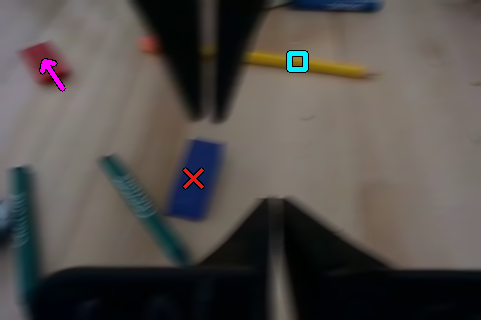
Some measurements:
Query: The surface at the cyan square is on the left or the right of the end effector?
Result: right
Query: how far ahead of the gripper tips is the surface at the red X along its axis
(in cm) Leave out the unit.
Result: 5.7
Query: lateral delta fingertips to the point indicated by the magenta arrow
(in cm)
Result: 17.0 to the left
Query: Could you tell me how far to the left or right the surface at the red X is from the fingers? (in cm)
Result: 4.5 to the left
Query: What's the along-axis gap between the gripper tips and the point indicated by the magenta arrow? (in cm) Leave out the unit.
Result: 13.3
